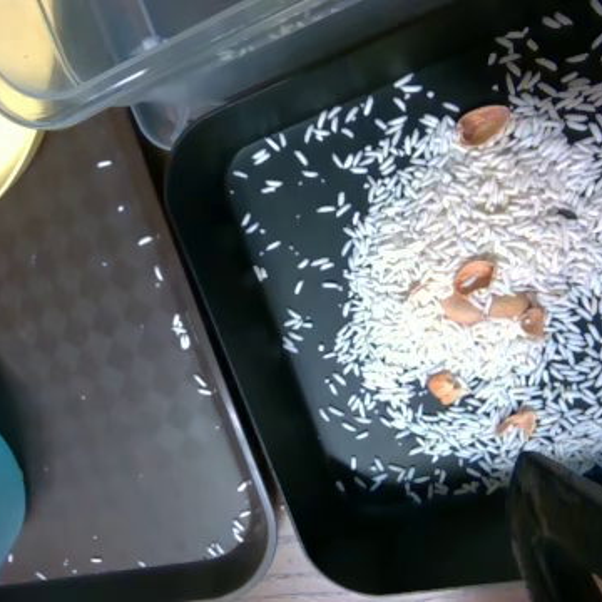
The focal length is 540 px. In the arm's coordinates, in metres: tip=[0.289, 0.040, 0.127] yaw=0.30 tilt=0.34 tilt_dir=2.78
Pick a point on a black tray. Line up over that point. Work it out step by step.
Black tray: at (392, 549)
Spot straight below the gripper: (322, 313)
Gap right in the picture ≈ 0.034 m
Gap up in the picture ≈ -0.093 m
Picture right, in the arm's axes = (cos(yaw), sin(yaw)) = (cos(0.30), sin(0.30)) = (0.955, 0.296)
Picture up, in the arm's axes = (-sin(yaw), cos(yaw)) = (-0.296, 0.955)
Move = gap right × picture right + gap up × picture up = 0.034 × (0.955, 0.296) + (-0.093) × (-0.296, 0.955) = (0.060, -0.079) m
New position = tip + move = (0.289, 0.040) + (0.060, -0.079) = (0.349, -0.039) m
Distance to move = √(0.060² + (-0.079)²) = 0.099 m
Already lined up (within 0.02 m)? 0.099 ≥ 0.02, so no
